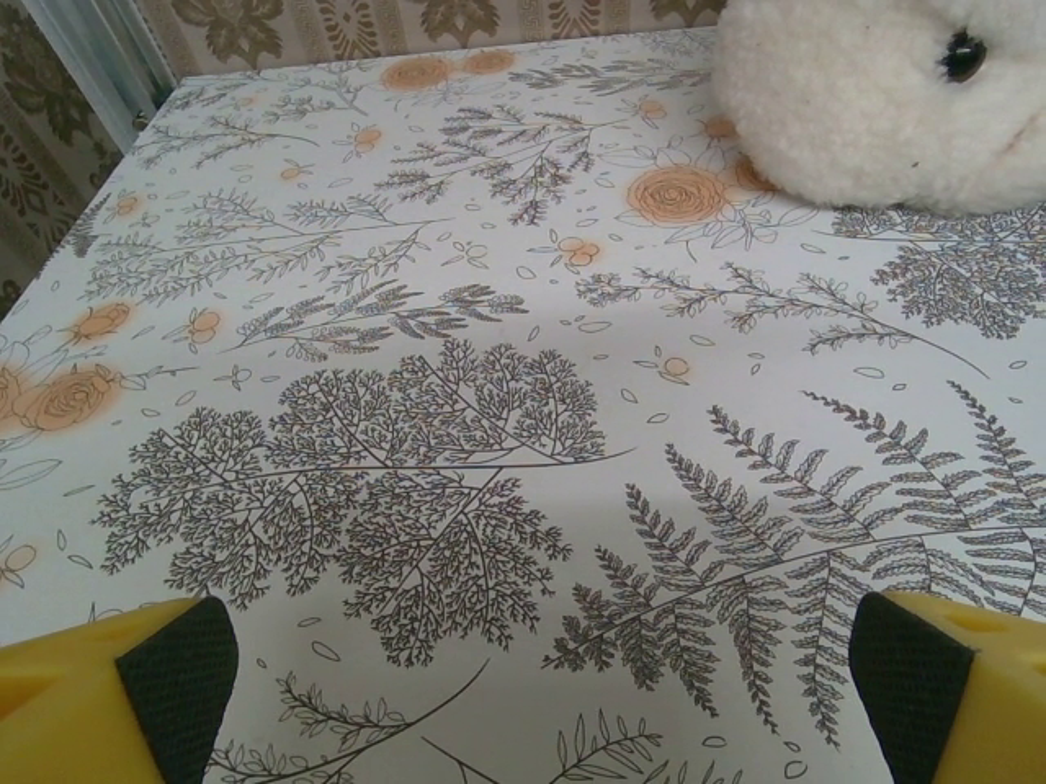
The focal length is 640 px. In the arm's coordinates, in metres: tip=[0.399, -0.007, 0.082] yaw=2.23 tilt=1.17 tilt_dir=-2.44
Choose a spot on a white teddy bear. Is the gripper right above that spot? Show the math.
White teddy bear: pixel (858, 102)
Spot straight below the gripper: (566, 734)
Offset right in the image: about 0.103 m
Offset up in the image: about 0.166 m
Image right, in the arm's axes = (cos(yaw), sin(yaw)) = (cos(2.23), sin(2.23)) = (-0.612, 0.790)
Image up, in the arm's axes = (-sin(yaw), cos(yaw)) = (-0.790, -0.612)
Move = offset right * image right + offset up * image up = 0.103 * (-0.612, 0.790) + 0.166 * (-0.790, -0.612) = (-0.194, -0.020) m
Target = tip + move = (0.399, -0.007) + (-0.194, -0.020) = (0.205, -0.027) m
Distance to move = sqrt((-0.194)^2 + (-0.020)^2) = 0.195 m
Lined up (within 0.02 m)? 0.195 >= 0.02, so no
